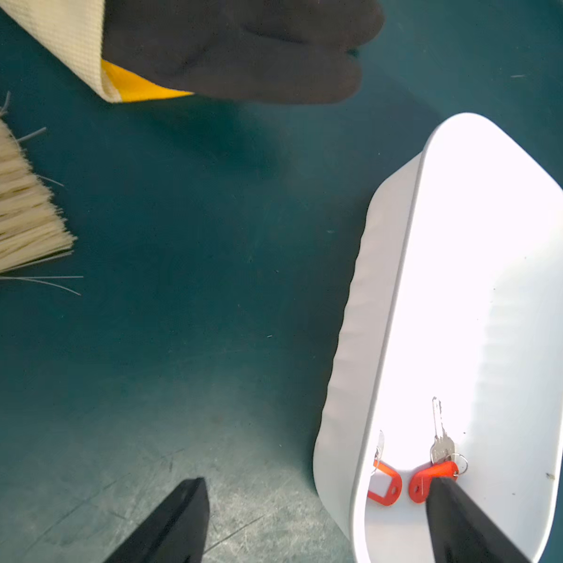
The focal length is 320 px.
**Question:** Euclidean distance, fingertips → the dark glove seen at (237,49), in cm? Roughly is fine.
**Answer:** 17

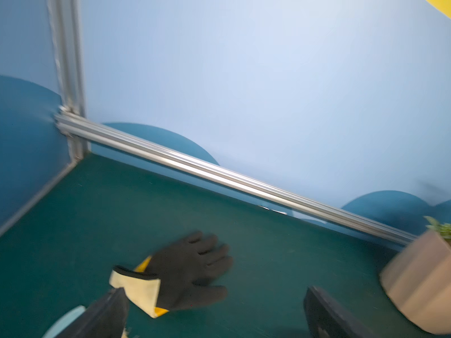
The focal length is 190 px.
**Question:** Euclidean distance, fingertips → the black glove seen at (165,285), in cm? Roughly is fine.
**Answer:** 25

